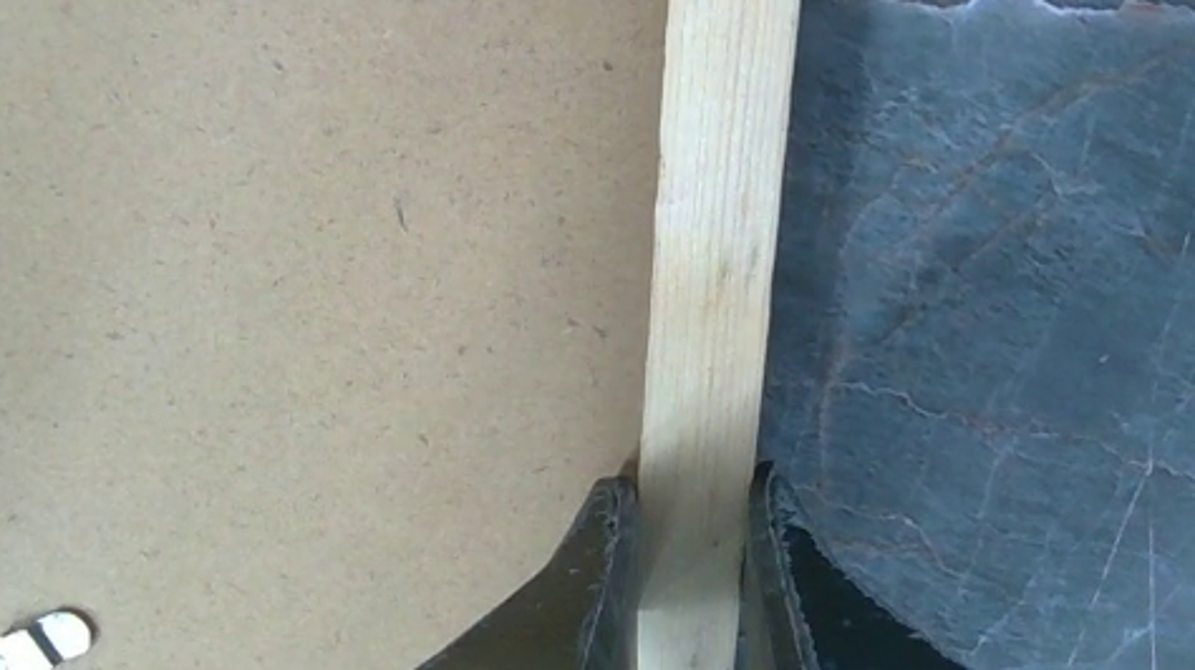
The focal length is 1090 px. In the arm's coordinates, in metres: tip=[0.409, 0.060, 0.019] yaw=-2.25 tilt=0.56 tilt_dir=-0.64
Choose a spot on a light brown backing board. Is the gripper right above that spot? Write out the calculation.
Light brown backing board: at (155, 59)
Spot straight below the gripper: (699, 499)
Offset right in the image ≈ -0.070 m
Offset up in the image ≈ 0.058 m
Image right, in the arm's axes = (cos(yaw), sin(yaw)) = (cos(-2.25), sin(-2.25)) = (-0.628, -0.778)
Image up, in the arm's axes = (-sin(yaw), cos(yaw)) = (0.778, -0.628)
Move = offset right × image right + offset up × image up = -0.070 × (-0.628, -0.778) + 0.058 × (0.778, -0.628) = (0.089, 0.018) m
New position = tip + move = (0.409, 0.060) + (0.089, 0.018) = (0.498, 0.078) m
Length of the move = √(0.089² + 0.018²) = 0.091 m
Lined up (within 0.02 m)? 0.091 ≥ 0.02, so no
